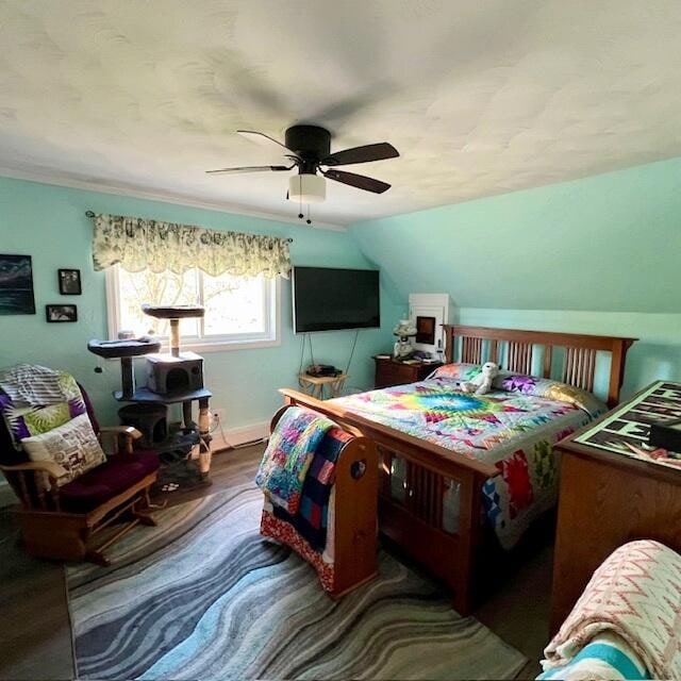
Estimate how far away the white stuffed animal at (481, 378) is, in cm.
339.6
